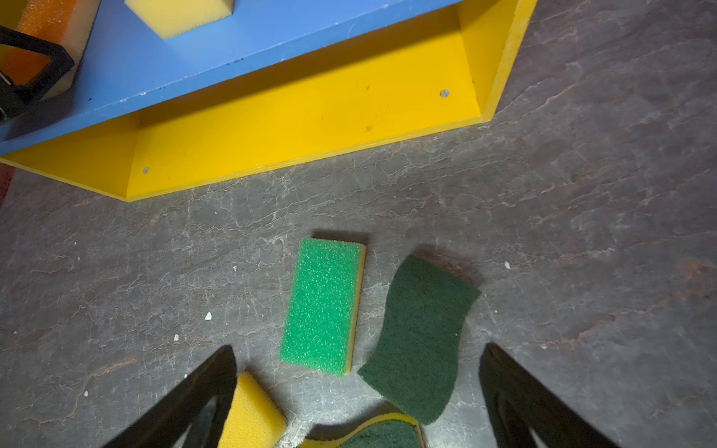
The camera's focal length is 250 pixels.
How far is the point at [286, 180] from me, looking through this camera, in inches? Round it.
about 12 inches
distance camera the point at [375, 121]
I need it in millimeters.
about 291 millimeters
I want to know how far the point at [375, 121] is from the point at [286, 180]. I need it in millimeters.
about 128 millimeters
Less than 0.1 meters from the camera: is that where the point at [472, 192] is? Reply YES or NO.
NO
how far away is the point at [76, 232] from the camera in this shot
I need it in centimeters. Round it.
about 40 centimeters
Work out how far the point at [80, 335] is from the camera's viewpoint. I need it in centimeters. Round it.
about 34 centimeters
